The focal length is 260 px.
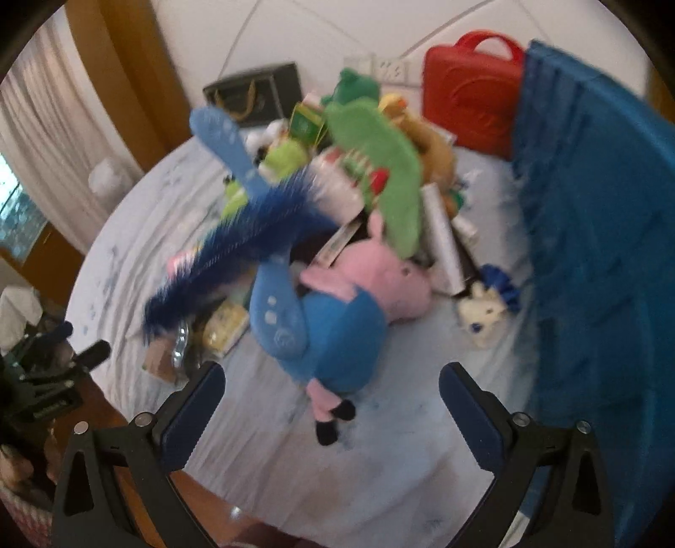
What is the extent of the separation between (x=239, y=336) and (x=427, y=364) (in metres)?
0.23

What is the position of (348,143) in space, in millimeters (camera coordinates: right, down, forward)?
(15, -156, 255)

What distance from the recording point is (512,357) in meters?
0.25

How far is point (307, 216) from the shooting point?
220 mm

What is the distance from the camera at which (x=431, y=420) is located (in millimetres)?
232

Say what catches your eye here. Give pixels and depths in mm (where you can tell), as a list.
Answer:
- pink pig plush (338, 304): 234 mm
- blue bin (599, 253)

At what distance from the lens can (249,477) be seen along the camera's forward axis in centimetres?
21.7

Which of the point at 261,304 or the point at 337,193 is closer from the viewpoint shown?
the point at 261,304

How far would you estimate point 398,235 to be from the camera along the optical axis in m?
0.26

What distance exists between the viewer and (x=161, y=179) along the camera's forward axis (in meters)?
0.50

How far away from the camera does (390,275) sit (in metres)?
0.27

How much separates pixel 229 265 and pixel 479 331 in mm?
271

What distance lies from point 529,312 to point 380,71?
70.2 cm

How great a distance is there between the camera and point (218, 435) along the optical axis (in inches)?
9.49

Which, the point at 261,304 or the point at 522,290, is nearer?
the point at 261,304

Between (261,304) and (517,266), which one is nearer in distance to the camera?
(261,304)

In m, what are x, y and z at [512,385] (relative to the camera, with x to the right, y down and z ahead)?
(0.208, 0.115, 0.236)

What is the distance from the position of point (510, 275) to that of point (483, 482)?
0.902 ft
